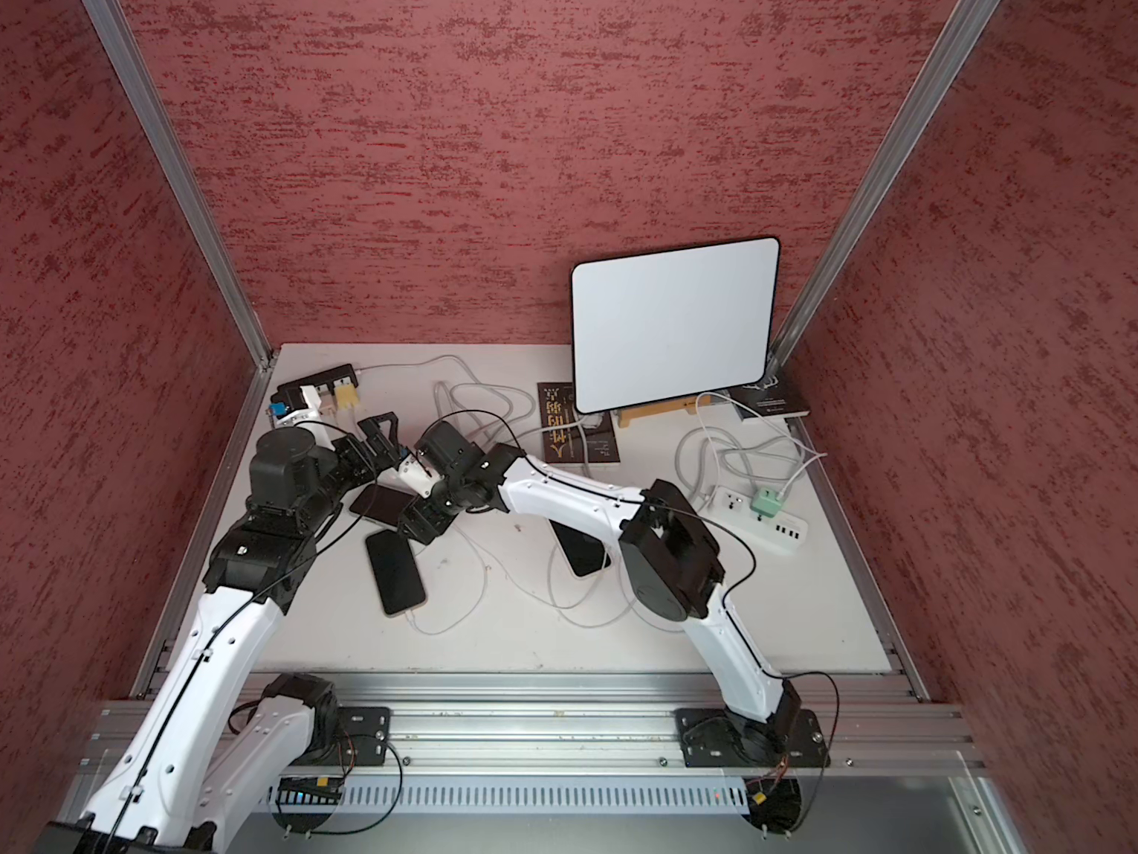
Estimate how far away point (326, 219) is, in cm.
101.0
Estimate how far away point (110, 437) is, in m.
0.781
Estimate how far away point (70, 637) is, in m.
0.711
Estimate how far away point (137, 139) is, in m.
0.844
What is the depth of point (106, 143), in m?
0.773
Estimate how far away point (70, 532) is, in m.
0.705
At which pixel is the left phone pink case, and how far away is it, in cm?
(389, 550), 92.9 cm
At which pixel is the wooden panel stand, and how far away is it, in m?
(625, 418), 1.082 m
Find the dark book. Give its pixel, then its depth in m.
(571, 436), 1.077 m
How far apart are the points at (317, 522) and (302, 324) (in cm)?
74.5
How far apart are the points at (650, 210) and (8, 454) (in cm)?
101.1
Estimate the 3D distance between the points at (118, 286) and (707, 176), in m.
0.969
